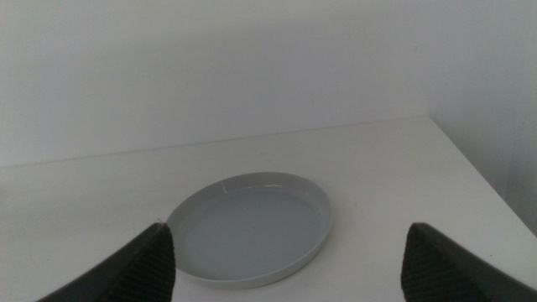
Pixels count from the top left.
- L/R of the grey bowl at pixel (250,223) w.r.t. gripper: left
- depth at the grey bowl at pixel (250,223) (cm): 42.9
